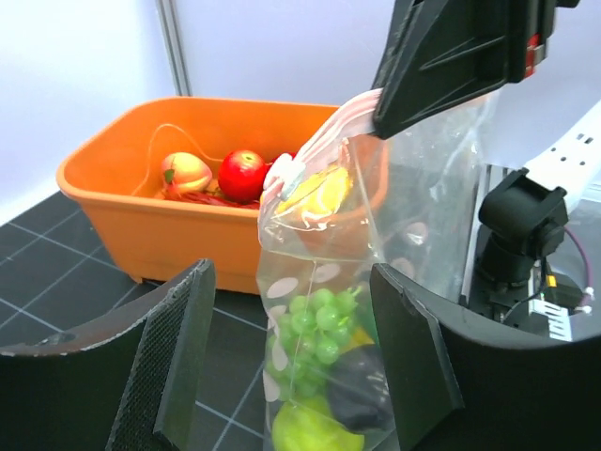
[request] Could you estimate how far the point at x=142, y=43 is from the camera? Reply in plain English.
[reply] Approximately 79.7 centimeters.
[request] From where this photo was taken, how far away is the point at x=125, y=371? Reply in plain English.
[reply] 7.2 centimeters.
[request] How far does the camera sit from the point at x=346, y=190? Reply in plain English.
[reply] Looks like 19.8 centimeters.
[request] Ranking the point at x=418, y=95 and the point at x=236, y=437 by distance from the camera, which comes out farther? Reply in plain English.
[reply] The point at x=236, y=437, I'd say.
[request] The point at x=436, y=118 is less than 10 centimeters from camera, true? Yes or no?
[reply] No
[request] Quick one: depth of the point at x=341, y=88? Reply in plain English.
[reply] It's 76.5 centimeters away.
